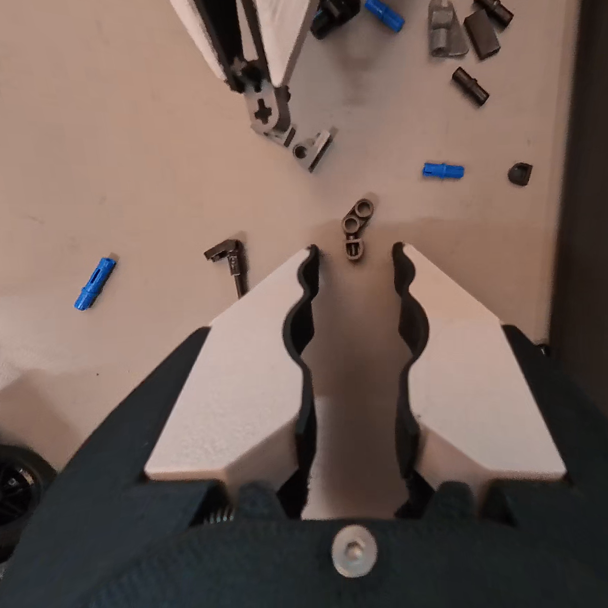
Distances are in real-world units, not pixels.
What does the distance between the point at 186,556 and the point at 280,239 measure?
121 millimetres

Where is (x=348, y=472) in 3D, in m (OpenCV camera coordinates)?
(0.020, 0.072, 0.164)

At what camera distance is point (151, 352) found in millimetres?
173

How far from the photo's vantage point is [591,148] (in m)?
0.121

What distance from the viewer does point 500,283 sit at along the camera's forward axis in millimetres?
143

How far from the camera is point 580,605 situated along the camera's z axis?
0.042 metres

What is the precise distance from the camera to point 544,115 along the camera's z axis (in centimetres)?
13.3

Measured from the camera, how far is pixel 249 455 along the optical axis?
68 millimetres

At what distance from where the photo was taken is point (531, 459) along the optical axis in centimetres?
6.0

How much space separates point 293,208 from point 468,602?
5.35 inches

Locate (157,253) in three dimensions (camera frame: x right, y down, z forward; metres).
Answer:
(-0.060, -0.022, 0.167)

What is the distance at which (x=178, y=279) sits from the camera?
16.7cm

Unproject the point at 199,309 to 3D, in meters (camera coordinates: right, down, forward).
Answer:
(-0.043, 0.002, 0.167)

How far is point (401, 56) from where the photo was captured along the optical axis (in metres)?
0.140

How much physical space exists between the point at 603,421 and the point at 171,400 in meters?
0.083
